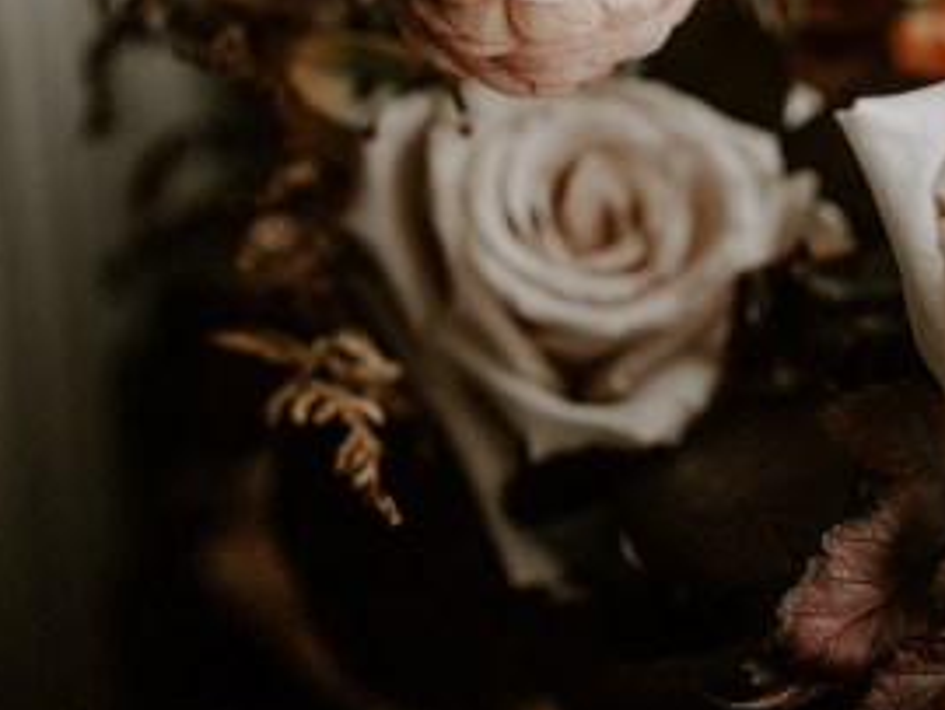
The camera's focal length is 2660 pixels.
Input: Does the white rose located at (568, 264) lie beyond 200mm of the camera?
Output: Yes.
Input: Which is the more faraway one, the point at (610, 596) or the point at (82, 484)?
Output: point at (82, 484)
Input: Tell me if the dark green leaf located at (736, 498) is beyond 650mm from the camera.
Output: No.
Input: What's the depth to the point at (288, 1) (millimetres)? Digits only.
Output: 531
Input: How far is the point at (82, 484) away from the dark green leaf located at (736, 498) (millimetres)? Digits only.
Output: 443
